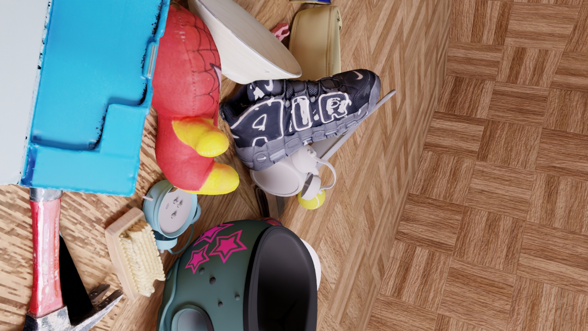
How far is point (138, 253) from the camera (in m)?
0.493
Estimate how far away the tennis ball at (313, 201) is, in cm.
97.3
